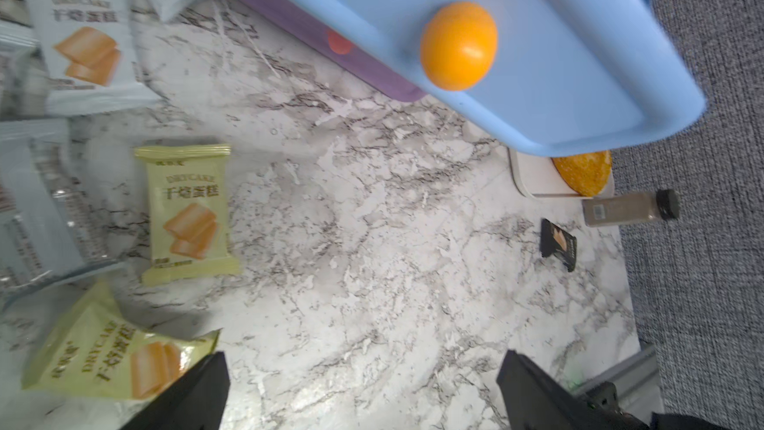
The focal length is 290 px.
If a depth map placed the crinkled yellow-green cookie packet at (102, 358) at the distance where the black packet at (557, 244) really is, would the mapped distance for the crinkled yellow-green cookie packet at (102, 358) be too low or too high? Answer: Too high.
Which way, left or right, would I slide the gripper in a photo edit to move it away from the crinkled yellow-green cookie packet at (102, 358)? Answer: Right.
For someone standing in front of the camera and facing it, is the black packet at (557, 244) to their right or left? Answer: Left.
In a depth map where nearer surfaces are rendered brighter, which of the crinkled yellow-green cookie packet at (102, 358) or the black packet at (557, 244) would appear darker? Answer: The black packet.
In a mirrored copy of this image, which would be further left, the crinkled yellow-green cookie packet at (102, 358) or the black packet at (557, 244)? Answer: The black packet.
